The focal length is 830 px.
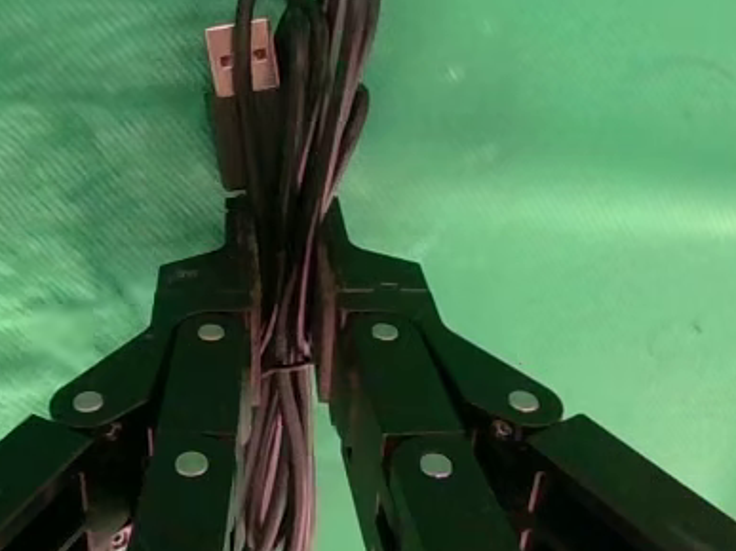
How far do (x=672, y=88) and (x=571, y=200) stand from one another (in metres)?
0.029

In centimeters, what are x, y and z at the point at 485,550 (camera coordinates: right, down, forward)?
(1.0, 2.5, 8.1)

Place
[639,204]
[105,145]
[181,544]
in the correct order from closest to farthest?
[181,544] → [105,145] → [639,204]

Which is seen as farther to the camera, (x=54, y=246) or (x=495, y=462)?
(x=54, y=246)

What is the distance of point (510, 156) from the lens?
0.163 metres

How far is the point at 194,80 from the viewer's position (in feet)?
0.448

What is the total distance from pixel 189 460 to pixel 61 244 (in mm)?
67

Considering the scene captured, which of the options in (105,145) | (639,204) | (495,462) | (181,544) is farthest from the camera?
(639,204)

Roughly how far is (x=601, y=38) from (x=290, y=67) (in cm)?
6.2

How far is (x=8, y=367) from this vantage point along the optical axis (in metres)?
0.143

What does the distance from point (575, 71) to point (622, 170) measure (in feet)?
0.078

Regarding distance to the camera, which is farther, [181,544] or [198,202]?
[198,202]

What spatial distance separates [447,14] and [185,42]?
0.047 m

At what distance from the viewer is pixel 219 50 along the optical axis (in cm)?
13.3

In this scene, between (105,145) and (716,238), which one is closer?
(105,145)

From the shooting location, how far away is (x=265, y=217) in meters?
0.138

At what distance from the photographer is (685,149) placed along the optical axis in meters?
0.176

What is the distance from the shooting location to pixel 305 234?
0.452 ft

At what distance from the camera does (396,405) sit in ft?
0.328

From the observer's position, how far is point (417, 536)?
8.2cm

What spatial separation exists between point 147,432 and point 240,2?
0.072 metres

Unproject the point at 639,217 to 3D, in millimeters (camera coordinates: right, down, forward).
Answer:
(54, -12, 178)

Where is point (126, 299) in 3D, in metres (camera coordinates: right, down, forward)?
(-0.044, 0.004, 0.146)
